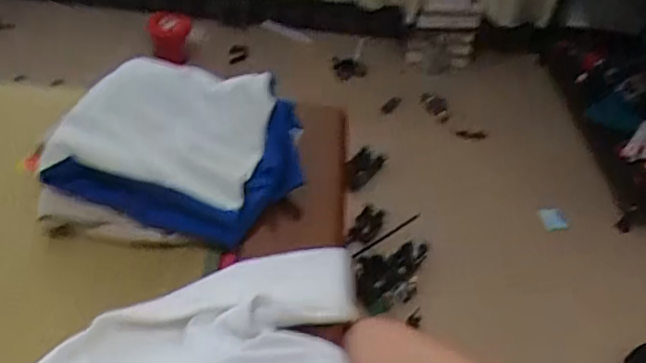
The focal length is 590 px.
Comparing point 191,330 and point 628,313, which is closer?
point 191,330

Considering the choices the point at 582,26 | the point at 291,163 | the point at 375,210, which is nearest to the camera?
the point at 291,163

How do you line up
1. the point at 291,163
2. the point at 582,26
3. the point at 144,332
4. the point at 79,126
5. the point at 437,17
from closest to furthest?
the point at 144,332 < the point at 79,126 < the point at 291,163 < the point at 437,17 < the point at 582,26

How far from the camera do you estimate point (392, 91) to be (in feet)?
6.389

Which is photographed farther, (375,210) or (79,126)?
(375,210)

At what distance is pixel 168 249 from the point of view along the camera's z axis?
26.36 inches

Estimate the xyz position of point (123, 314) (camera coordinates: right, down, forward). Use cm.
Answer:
(-18.7, 12.5, 55.2)

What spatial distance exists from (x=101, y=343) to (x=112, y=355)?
16 millimetres

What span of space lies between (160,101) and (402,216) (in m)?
0.849

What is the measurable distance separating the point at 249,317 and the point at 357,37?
4.236 ft

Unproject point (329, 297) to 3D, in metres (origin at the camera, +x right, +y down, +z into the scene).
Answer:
(0.007, 0.116, 0.589)

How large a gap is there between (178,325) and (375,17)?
140.0cm

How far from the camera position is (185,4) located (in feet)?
6.467

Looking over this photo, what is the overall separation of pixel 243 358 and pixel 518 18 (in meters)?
1.744

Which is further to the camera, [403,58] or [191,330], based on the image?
[403,58]

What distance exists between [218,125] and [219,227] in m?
0.122

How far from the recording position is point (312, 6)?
201.4 centimetres

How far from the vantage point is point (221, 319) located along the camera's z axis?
1.812 feet

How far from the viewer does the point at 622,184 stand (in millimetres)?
1462

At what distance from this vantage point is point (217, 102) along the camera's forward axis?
26.93 inches

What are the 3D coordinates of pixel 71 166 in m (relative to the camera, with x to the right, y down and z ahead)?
(-0.267, -0.016, 0.625)

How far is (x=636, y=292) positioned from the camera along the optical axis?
146.0cm

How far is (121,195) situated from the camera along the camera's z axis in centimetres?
63.8
